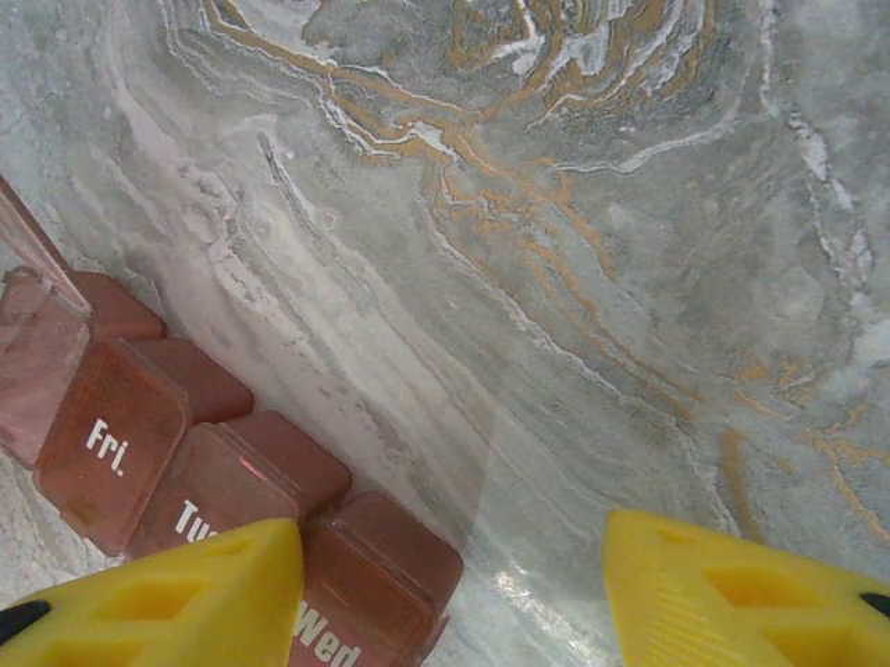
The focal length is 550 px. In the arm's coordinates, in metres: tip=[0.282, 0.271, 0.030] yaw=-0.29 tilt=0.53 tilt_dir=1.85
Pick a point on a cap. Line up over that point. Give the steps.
Cap: pixel (136, 395)
Going straight down, the gripper lands at: (476, 511)
Error right in the image ≈ -0.062 m
Error up in the image ≈ 0.024 m
Image right, in the arm's axes = (cos(yaw), sin(yaw)) = (cos(-0.29), sin(-0.29)) = (0.958, -0.286)
Image up, in the arm's axes = (-sin(yaw), cos(yaw)) = (0.286, 0.958)
Move = error right · image right + error up · image up = -0.062 · (0.958, -0.286) + 0.024 · (0.286, 0.958) = (-0.053, 0.041) m
Target = tip + move = (0.282, 0.271) + (-0.053, 0.041) = (0.229, 0.312) m
Length of the move = √((-0.053)² + 0.041²) = 0.067 m
Lined up to begin with (within 0.02 m)? 0.067 ≥ 0.02, so no
